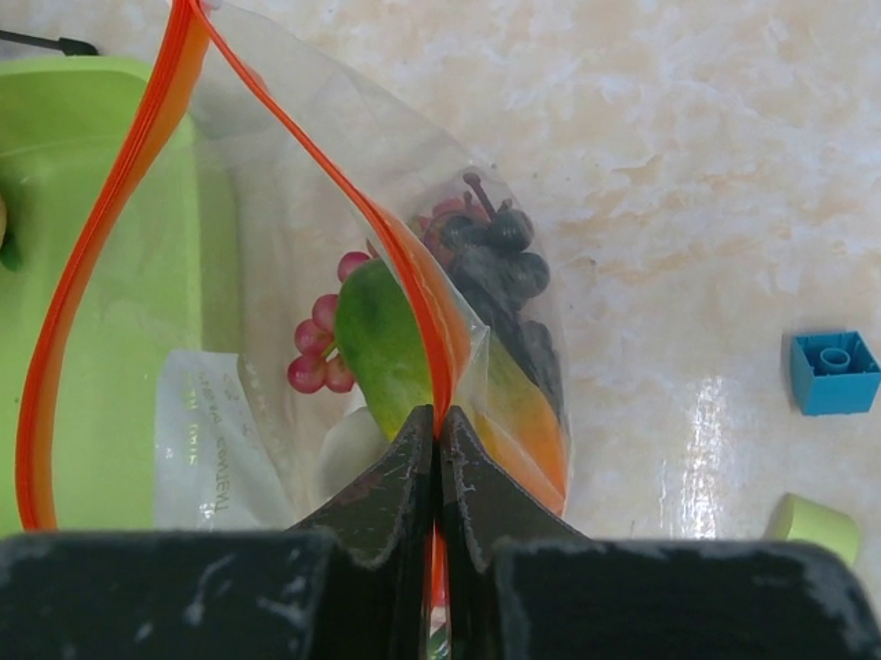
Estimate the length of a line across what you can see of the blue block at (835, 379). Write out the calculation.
Physical size: about 4.2 cm
Opposite edges: (832, 333), (838, 412)
Apparent size = sqrt((838 - 832)^2 + (412 - 333)^2) = 79 px
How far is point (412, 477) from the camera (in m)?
0.097
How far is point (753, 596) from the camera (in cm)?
3.1
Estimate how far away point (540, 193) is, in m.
0.356
